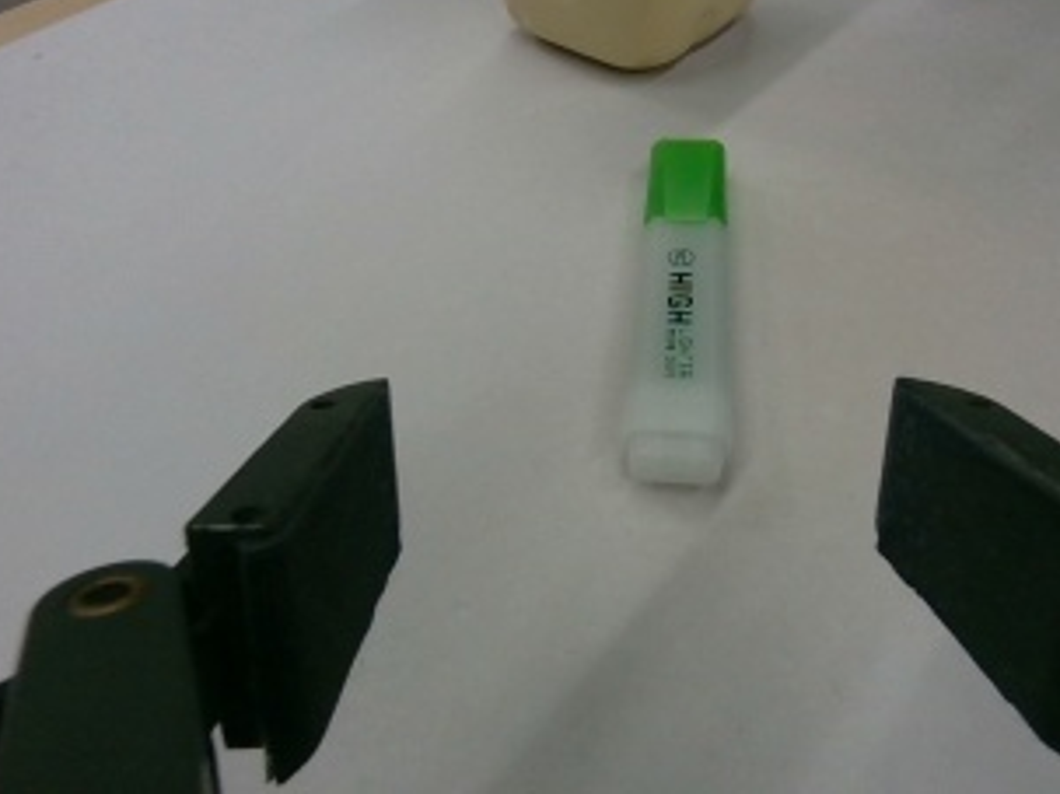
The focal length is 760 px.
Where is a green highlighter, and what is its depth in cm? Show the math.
Position in the image: (683, 313)
Edges: (641, 313), (729, 313)
Size in pixels = 729 − 641 = 88 px
Real size ≈ 2.3 cm
Distance from the camera = focal length × real size / size in pixels = 760 × 2.3 / 88 = 19.9 cm
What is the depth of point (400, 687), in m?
0.158
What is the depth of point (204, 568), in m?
0.068
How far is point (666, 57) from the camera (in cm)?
28.2
